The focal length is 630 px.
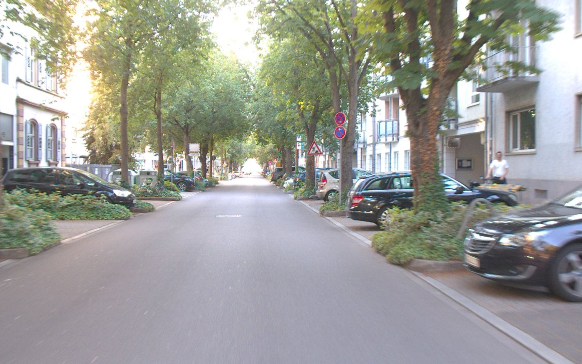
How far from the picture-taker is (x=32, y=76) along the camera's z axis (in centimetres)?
3049

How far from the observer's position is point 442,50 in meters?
10.6

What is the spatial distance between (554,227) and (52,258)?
833 centimetres

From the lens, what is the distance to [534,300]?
7405 mm

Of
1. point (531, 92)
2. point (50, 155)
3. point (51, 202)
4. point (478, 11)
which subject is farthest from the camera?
point (50, 155)

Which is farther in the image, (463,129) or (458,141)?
(458,141)

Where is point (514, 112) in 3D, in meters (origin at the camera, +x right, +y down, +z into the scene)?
(7.96, -2.38, 22.52)

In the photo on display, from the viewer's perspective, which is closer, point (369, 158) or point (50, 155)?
point (50, 155)

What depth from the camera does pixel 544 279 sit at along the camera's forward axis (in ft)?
24.0

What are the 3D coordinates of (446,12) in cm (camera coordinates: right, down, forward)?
(263, -273, 1063)

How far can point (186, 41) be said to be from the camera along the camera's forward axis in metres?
22.0

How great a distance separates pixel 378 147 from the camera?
46128 millimetres

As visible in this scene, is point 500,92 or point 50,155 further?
point 50,155

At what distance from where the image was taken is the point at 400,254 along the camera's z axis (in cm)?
1045

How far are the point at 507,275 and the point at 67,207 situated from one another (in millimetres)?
15493

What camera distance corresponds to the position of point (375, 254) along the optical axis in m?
11.7

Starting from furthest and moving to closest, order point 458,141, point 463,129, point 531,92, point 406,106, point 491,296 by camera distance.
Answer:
point 458,141, point 463,129, point 531,92, point 406,106, point 491,296

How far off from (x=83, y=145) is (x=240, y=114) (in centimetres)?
2687

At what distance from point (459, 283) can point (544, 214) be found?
153 centimetres

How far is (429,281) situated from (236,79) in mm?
44299

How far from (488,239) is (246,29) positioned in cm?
1432

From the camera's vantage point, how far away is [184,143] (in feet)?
166

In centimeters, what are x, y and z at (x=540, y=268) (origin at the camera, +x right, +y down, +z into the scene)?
(285, 94, 727)
